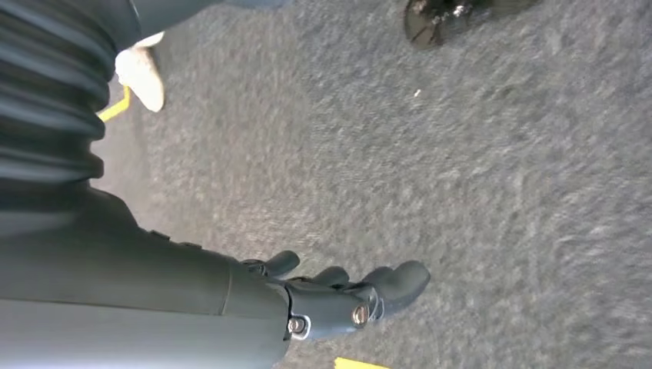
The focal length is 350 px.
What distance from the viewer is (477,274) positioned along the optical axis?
2.362 ft

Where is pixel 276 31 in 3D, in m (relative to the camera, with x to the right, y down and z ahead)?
(-0.150, -0.461, 1.041)

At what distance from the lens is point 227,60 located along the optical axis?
3.958 ft

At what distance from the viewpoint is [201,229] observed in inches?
55.82

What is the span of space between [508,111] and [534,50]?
4.56 inches

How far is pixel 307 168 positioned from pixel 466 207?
0.462 m

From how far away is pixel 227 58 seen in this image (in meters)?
1.209

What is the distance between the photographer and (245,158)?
1.196 meters

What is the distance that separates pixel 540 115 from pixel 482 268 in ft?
1.057

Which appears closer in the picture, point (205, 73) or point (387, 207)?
point (387, 207)

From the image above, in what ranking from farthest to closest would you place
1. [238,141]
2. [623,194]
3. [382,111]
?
[238,141] → [382,111] → [623,194]

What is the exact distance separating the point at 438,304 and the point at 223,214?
2.784 ft

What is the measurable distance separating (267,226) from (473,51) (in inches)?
30.98

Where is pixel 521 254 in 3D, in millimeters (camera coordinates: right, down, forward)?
(381, 137, 665)

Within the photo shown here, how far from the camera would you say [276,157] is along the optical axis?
1.093 meters

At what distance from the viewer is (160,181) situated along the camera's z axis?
161.6cm

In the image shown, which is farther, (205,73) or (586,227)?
(205,73)

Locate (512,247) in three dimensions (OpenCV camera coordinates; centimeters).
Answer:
(36.9, 12.6, 67.6)

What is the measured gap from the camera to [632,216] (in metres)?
0.557

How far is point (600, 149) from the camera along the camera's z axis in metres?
0.577

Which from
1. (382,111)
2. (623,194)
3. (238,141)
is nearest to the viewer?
(623,194)

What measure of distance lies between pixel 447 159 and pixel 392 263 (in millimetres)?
290
